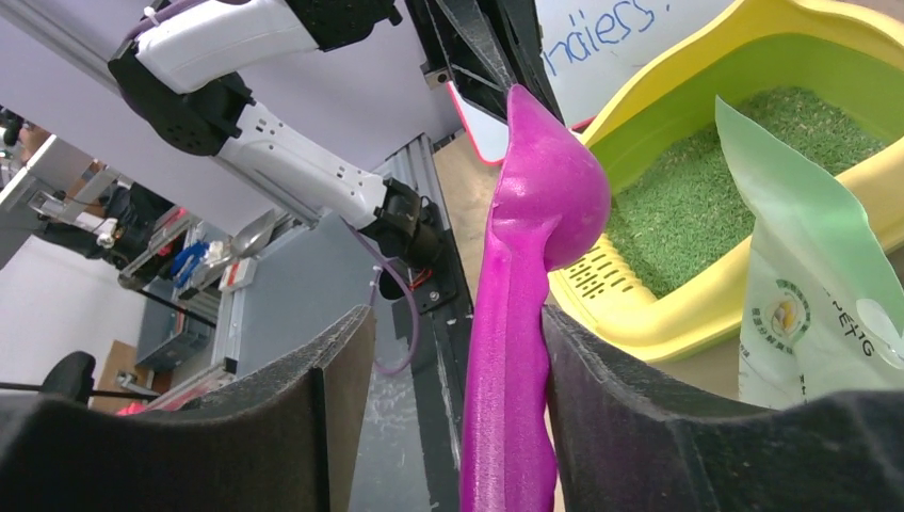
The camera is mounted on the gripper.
Prompt: Does the TCP fall short of the bag at (808, 293) after 30 millimeters along its heading? (yes/no)
Response: Yes.

Prompt: By how much, and which way, is the purple scoop off to the side of the gripper? Tell me briefly.
Response: Just about 31 millimeters to the right.

Prompt: Left or right: which way must the jaws travel to line up with the bag at (808, 293)? Tell me briefly.
Response: I'm going with right.

